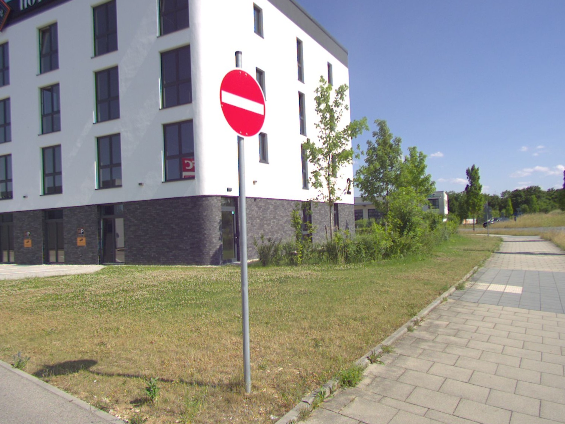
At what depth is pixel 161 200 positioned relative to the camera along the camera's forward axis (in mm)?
16047

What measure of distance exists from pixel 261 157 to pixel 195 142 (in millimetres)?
4604

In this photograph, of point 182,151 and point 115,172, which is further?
point 115,172

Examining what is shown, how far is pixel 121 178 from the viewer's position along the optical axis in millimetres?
16965

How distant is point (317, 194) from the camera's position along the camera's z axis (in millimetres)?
23886

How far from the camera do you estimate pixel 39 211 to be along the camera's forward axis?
1894 cm

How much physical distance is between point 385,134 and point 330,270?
11072mm

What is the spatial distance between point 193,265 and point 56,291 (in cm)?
618

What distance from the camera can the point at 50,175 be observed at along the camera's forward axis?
62.2 ft

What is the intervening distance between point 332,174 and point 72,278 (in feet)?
33.1

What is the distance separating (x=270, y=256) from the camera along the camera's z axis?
43.6ft

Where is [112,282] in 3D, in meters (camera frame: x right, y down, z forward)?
(-5.17, 2.08, 11.01)

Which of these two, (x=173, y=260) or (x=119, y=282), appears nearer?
(x=119, y=282)

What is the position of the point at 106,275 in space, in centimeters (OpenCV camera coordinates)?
(-644, 226, 1320)

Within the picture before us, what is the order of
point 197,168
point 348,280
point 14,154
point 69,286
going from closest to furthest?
point 348,280
point 69,286
point 197,168
point 14,154

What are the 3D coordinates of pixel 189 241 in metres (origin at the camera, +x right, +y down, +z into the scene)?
(-3.95, 1.20, 15.55)

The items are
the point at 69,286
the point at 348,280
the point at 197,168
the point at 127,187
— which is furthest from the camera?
the point at 127,187

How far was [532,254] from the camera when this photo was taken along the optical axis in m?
16.5

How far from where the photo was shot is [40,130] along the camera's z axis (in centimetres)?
1929

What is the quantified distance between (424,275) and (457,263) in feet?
11.2

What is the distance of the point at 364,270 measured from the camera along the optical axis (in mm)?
11073

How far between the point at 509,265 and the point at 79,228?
18184 mm

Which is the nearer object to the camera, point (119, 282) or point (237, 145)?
point (119, 282)
